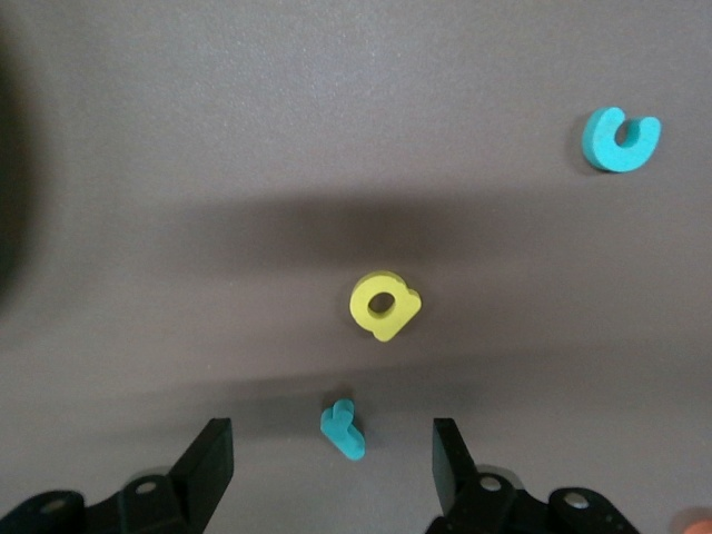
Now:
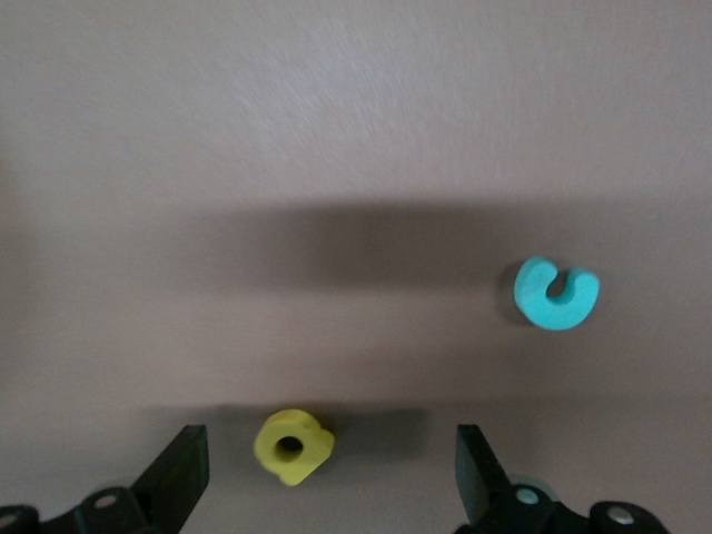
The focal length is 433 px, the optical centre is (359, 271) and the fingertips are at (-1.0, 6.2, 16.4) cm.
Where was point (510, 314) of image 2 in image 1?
[579, 165]
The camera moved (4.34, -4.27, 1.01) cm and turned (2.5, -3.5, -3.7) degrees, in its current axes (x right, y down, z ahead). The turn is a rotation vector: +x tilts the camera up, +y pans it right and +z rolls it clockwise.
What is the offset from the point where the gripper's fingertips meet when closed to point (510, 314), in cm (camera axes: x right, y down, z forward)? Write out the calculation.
In image 1: (579, 165)
Lens distortion: small
Without the rotation = (579, 165) rotated by (-2.5, 3.5, 3.7) degrees = (617, 197)
Parallax in y = 197 - 314 = -117 px
Pixels from centre = 197 - 271 = -74 px
Depth = (focal length * move down - pixels from centre * move ahead) / parallax = (433 * (-4.27) - (-74) * 1.01) / (-117) = (-1848.91 - (-74.74)) / (-117) = -1774.17 / (-117) = 15.2 cm
Right of the camera = (x - centre x) * depth / focal length = (510 - 359) * 15.2 / 433 = 5.3 cm
Down from the camera = (y - centre y) * depth / focal length = (314 - 271) * 15.2 / 433 = 1.5 cm
Offset = (right, down, depth) - fingertips = (5.3, 1.5, 15.2) - (-1.0, 6.2, 16.4) = (6.3, -4.7, -1.2) cm
Would the fingertips close on that exact spot? no
